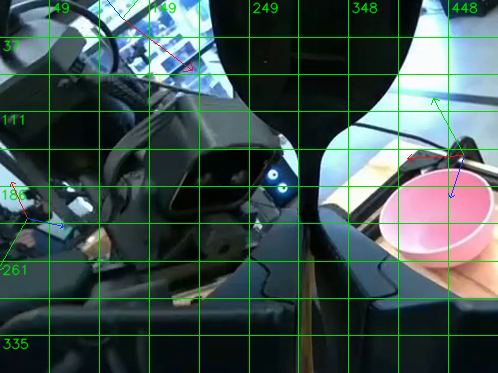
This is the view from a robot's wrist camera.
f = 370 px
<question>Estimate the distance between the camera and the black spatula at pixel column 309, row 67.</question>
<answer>Around 3.5 in.</answer>
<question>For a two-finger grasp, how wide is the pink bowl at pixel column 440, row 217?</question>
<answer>Around 5.8 in.</answer>
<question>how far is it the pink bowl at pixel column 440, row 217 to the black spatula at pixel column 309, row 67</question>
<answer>Around 20.0 in.</answer>
